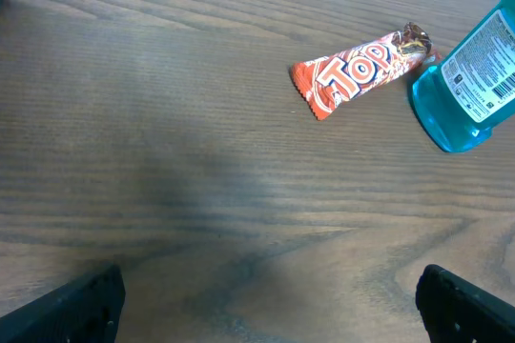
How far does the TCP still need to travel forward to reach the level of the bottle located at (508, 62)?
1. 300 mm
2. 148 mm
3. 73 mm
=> 2. 148 mm
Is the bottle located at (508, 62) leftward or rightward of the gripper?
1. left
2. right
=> 2. right
